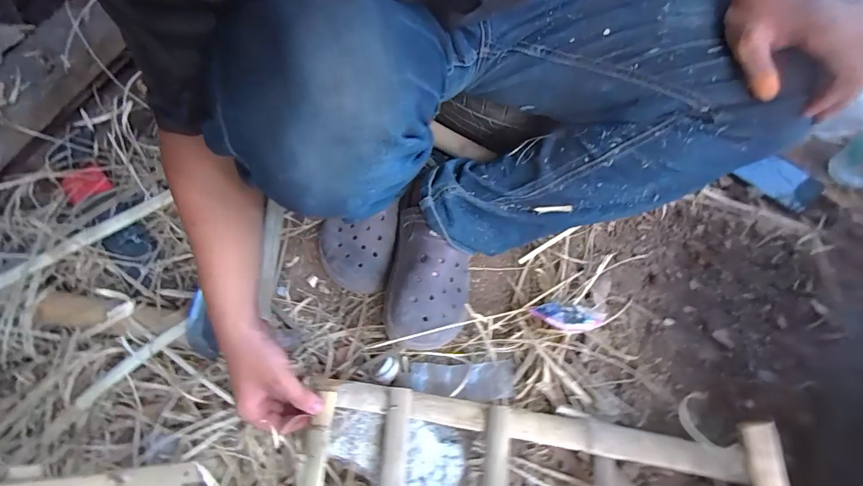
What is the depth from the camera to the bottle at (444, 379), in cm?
48.5
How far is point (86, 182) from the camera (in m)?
0.588
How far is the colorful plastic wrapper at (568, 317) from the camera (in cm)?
51.4
